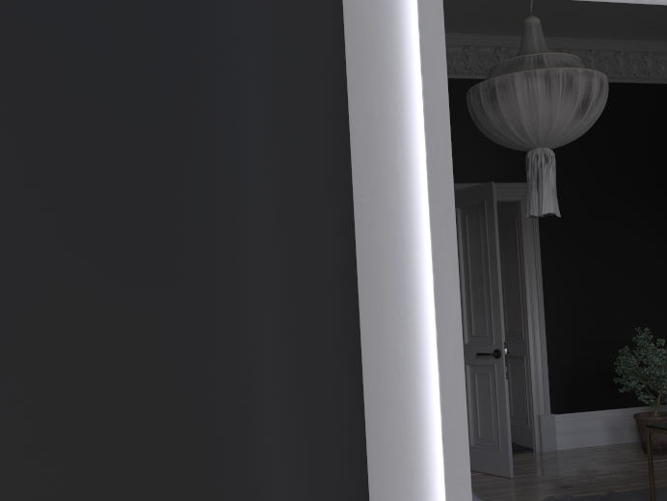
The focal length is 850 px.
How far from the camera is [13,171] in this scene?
3.50 feet

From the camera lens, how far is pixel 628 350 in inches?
327

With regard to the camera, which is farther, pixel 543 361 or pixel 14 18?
pixel 543 361

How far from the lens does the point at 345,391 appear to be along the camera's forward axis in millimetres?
1155

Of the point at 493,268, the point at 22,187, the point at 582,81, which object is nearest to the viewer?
the point at 22,187

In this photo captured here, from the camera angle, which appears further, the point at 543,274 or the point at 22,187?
the point at 543,274

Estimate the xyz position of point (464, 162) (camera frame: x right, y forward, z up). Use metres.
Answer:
(1.22, 8.01, 0.82)

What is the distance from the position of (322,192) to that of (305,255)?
9cm

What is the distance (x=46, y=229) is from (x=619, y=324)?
7.91m

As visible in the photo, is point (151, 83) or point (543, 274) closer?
point (151, 83)

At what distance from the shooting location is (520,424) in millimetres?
8268

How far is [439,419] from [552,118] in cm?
393

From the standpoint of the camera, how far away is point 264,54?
3.83ft

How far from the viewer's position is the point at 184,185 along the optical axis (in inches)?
44.2

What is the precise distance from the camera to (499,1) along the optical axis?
720 cm

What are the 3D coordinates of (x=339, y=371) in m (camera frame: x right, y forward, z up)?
(0.01, 1.16, -0.16)

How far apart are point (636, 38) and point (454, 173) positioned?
7.57 ft

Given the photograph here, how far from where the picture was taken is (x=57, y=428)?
1.05m

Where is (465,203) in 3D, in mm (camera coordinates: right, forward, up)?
(1110, 7224, 397)

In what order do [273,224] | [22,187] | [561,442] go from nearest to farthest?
[22,187] → [273,224] → [561,442]

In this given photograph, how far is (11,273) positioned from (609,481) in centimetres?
621

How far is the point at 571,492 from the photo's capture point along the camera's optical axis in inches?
241

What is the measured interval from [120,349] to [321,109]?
0.42 meters
